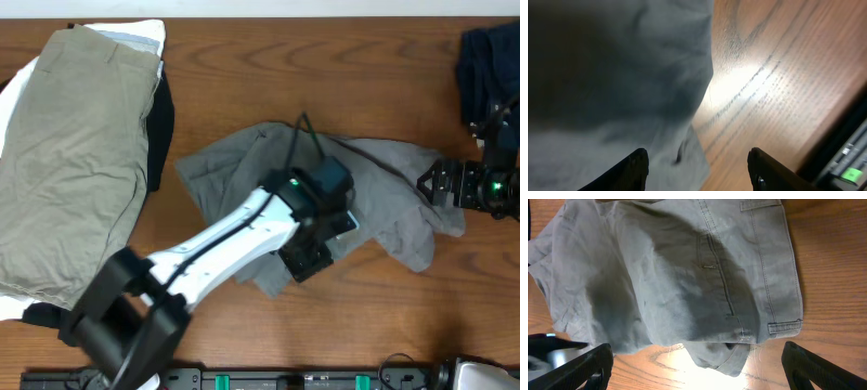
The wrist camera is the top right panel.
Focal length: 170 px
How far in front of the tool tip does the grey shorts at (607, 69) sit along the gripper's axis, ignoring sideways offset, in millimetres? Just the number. 54
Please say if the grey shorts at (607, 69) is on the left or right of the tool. left
